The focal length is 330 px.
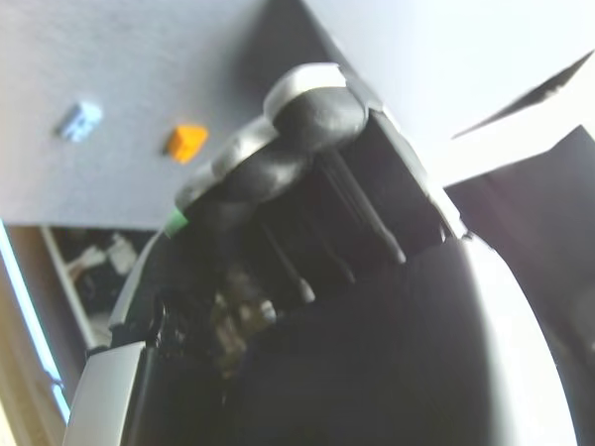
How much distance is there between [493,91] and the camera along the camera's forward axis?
180 mm

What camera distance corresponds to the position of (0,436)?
0.40 metres

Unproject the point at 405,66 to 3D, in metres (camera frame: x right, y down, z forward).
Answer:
(0.066, -0.095, 0.200)

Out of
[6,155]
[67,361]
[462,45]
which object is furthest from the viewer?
[67,361]

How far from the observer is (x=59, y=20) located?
0.654ft

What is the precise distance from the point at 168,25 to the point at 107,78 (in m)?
0.06

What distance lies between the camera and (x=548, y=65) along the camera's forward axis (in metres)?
0.17

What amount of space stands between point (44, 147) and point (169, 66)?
0.406ft

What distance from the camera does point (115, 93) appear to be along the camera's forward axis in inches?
10.42

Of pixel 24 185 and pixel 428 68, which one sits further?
pixel 24 185

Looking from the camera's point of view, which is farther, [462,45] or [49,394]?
[49,394]

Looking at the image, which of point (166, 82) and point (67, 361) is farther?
point (67, 361)

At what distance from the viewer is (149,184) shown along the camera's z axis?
0.40m

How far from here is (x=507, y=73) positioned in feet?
0.58

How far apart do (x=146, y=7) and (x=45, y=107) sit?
10.6cm

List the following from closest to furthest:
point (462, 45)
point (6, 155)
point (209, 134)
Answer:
1. point (462, 45)
2. point (6, 155)
3. point (209, 134)

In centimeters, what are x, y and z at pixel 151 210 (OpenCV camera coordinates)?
(-19.9, -1.7, 45.6)

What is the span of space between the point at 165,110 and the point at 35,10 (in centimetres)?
12.2

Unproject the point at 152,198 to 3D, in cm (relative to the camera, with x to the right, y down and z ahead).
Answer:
(-18.6, -3.1, 43.0)

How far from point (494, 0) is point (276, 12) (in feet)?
0.52

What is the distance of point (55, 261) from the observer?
58.6cm

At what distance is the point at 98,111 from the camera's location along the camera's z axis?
267 millimetres

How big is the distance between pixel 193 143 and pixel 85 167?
10.3cm
